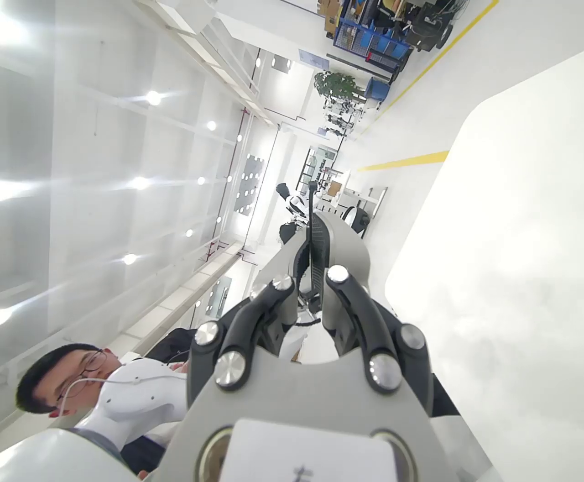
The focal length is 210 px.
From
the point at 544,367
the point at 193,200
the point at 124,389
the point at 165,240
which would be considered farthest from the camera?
the point at 193,200

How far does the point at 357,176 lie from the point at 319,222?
15.926 feet

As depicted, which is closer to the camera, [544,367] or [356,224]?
[544,367]

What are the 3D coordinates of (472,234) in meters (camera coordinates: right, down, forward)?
(0.327, 0.019, 0.408)

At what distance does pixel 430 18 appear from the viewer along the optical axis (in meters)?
2.684

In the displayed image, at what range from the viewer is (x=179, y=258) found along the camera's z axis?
5594 millimetres

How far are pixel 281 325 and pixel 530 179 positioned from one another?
46.9 cm

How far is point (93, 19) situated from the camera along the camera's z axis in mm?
2803

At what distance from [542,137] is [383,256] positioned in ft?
6.660

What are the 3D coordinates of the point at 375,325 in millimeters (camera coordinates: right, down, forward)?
(22, 33, 68)

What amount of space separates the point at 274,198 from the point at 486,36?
611.0 centimetres

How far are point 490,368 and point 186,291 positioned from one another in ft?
22.001

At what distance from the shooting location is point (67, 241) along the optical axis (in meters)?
3.193

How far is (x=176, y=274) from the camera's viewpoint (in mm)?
5638

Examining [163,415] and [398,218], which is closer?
[163,415]

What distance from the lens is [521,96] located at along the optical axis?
41.3 centimetres

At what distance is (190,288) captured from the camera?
572.6cm

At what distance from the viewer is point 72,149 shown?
297.3 cm

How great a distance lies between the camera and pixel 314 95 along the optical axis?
259.44 inches

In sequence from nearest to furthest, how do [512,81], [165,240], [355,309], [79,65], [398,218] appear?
[355,309] → [512,81] → [398,218] → [79,65] → [165,240]

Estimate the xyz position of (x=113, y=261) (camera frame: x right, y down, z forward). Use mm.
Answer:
(-3805, 703, 3946)

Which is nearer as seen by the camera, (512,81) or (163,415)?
(163,415)

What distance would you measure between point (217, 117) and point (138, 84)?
2.156 m
